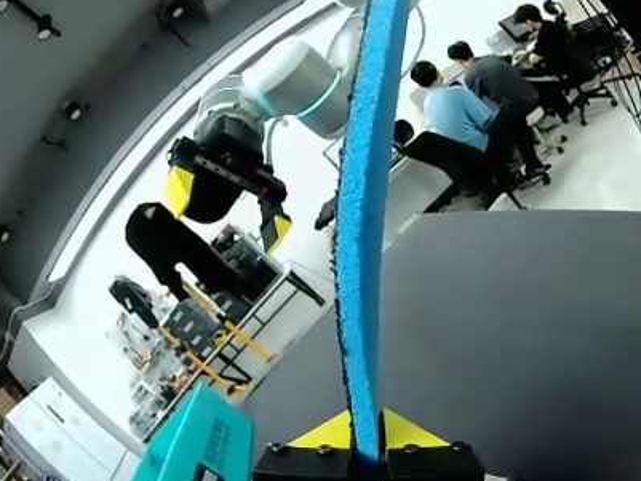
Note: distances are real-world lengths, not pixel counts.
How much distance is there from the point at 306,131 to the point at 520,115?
190.6cm

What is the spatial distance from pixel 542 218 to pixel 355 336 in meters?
0.483

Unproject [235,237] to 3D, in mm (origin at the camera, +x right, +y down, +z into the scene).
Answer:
(-709, -37, 2772)

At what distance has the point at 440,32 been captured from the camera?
3.146m

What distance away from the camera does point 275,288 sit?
8.768ft

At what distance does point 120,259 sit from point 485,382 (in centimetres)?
359.4

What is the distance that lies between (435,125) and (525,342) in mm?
2148

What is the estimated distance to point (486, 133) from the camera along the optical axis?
1.979 m

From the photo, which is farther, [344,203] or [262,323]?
[262,323]

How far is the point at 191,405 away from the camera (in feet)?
1.898

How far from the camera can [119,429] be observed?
8.266ft

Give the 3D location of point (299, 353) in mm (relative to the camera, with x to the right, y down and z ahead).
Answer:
(-57, 284, 821)

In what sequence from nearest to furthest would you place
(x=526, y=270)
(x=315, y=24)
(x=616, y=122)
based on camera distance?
(x=526, y=270), (x=616, y=122), (x=315, y=24)

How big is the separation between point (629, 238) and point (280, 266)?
9.019 ft

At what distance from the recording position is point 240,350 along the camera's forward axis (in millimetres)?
3196

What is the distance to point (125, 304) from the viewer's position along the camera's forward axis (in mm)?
2380

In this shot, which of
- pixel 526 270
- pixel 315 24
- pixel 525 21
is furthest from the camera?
pixel 315 24

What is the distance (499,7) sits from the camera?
3141 millimetres

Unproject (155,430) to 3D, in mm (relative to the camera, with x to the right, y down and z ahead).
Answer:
(-1709, 1777, 2669)

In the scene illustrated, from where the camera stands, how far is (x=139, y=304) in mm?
2386

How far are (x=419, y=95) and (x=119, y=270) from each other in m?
3.550

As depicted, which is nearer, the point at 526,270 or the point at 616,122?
the point at 526,270

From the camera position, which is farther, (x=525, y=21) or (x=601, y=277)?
(x=525, y=21)
